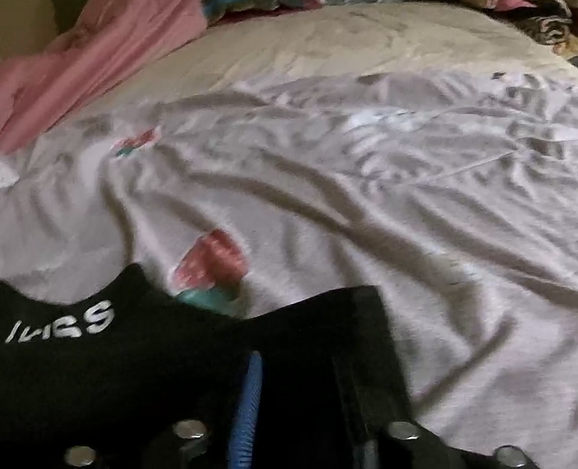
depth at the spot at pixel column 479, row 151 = 276 mm
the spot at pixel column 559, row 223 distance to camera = 203 mm
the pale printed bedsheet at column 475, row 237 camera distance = 203 mm
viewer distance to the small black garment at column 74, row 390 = 148 mm
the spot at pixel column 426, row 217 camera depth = 221 mm
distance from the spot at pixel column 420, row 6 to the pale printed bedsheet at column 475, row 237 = 1309 mm
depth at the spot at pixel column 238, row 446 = 67 mm
